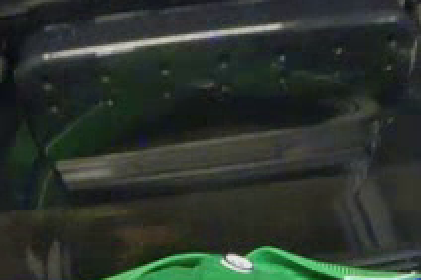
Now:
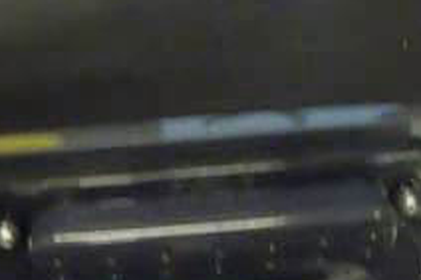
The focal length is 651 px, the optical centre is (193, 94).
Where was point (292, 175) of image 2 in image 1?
out of view
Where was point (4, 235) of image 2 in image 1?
out of view
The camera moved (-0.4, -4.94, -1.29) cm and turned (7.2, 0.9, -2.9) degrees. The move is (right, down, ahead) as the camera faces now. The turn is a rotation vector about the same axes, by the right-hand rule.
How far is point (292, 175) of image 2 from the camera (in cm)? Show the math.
Match in image 1: out of view, so can't triangulate
Depth by eye ≈ 24.2 cm
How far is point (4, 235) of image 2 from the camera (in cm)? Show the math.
Match in image 1: out of view, so can't triangulate
Depth by eye ≈ 24.1 cm
